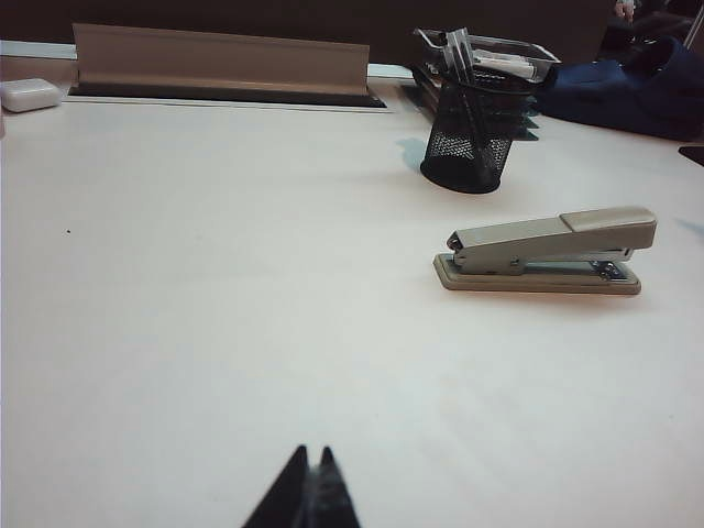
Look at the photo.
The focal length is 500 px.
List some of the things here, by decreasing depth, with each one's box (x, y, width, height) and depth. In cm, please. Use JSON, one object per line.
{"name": "white eraser", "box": [0, 78, 62, 34], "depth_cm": 49.3}
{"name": "black mesh pen holder", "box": [420, 75, 112, 119], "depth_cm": 45.8}
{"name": "beige stapler", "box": [435, 207, 222, 88], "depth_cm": 35.7}

